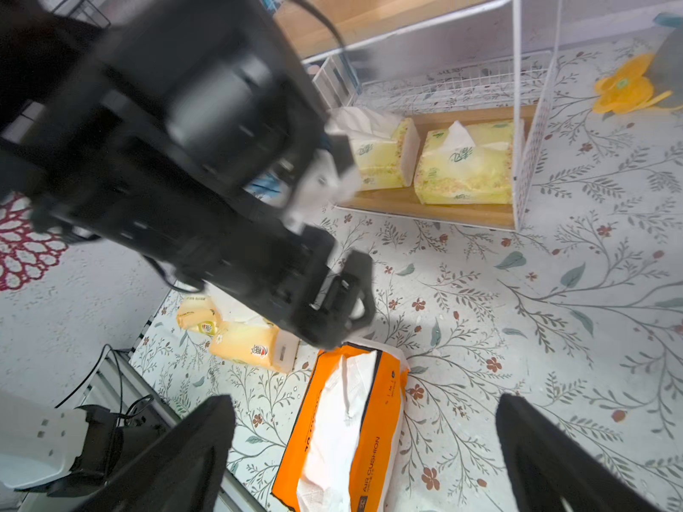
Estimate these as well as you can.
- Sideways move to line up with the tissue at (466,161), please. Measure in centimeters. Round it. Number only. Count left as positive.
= -12
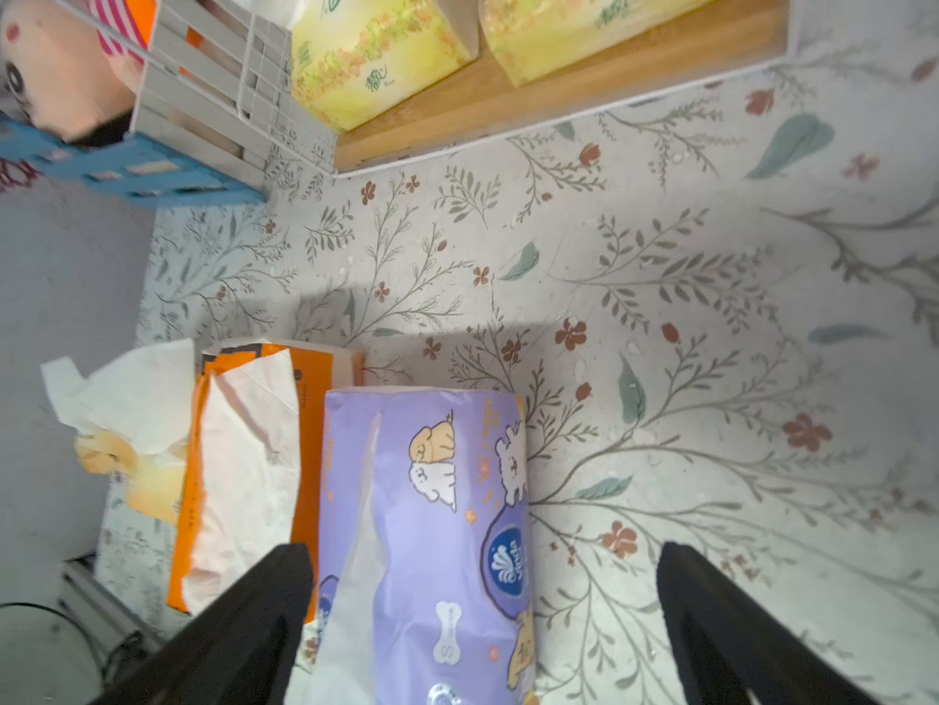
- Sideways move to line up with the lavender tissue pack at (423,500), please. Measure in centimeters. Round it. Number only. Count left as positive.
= +3
